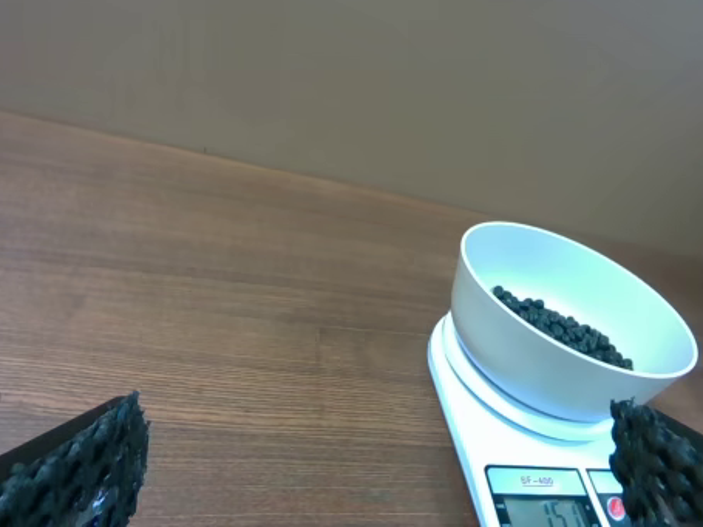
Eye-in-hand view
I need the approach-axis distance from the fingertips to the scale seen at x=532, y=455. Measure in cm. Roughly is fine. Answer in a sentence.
The forward offset of the scale seen at x=532, y=455 from the gripper's fingertips along the tool axis is 15 centimetres.
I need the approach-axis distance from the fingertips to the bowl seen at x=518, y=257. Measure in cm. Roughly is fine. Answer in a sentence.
The forward offset of the bowl seen at x=518, y=257 from the gripper's fingertips along the tool axis is 29 centimetres.
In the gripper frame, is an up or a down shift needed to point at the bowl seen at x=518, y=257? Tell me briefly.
Go down.
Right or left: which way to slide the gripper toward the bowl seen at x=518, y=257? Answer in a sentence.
Compared with the jaws, the bowl seen at x=518, y=257 is off to the right.
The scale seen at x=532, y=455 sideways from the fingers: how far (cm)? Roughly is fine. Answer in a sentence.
Measured sideways from the fingers, the position of the scale seen at x=532, y=455 is 9 centimetres right.
